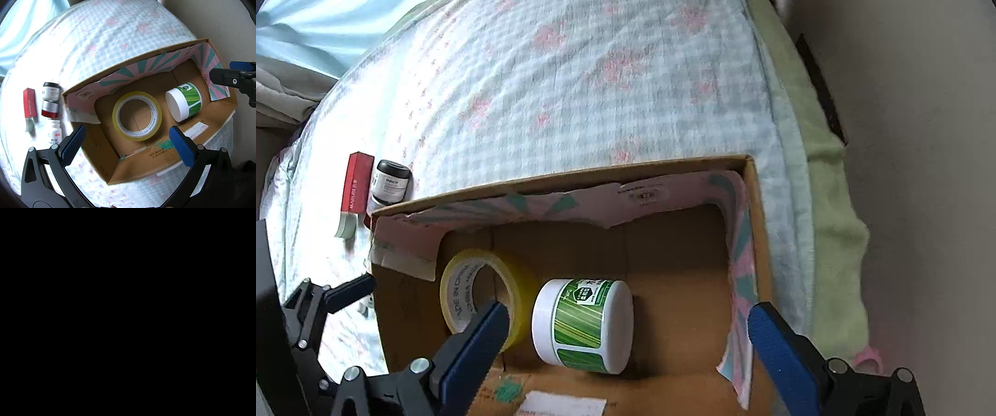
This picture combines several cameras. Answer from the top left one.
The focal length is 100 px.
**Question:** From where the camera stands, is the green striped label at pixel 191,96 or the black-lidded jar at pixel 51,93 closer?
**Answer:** The green striped label sits closer.

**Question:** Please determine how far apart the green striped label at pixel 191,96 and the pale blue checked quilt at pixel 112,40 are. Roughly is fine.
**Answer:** About 26 centimeters, straight-line.

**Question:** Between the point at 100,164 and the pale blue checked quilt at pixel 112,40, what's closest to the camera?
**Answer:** the point at 100,164

